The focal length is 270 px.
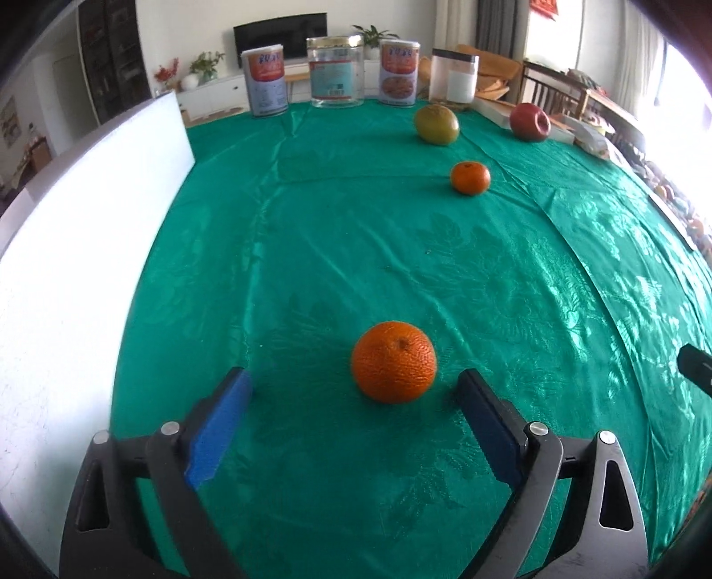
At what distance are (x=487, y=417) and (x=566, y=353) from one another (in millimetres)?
86

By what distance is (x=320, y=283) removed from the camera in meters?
0.151

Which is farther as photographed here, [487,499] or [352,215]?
[352,215]

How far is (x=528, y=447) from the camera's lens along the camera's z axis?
0.061 metres

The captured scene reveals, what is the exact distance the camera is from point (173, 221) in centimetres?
19.4

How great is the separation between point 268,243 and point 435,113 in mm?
229

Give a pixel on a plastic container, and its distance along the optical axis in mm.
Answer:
(454, 76), 331 mm

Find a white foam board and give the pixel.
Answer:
[67, 267]

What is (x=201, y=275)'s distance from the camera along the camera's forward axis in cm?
15.6

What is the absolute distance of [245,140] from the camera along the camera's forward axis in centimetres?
29.1

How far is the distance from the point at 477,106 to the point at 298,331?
0.525 meters

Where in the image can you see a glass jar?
(336, 71)

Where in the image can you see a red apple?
[530,121]

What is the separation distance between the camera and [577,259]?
0.166m

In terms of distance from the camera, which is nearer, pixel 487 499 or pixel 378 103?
pixel 487 499

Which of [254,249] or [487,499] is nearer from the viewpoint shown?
[487,499]

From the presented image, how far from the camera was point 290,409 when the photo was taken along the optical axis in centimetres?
11.0

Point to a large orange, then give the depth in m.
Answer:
(393, 362), 0.097 m

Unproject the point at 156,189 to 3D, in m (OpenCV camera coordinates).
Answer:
(-0.175, -0.094, 0.185)

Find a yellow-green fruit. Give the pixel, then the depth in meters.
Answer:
(436, 124), 0.245 meters

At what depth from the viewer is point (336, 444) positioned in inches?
3.98

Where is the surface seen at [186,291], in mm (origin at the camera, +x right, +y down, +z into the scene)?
(-104, -2, 149)

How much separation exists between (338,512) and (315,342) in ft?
0.260
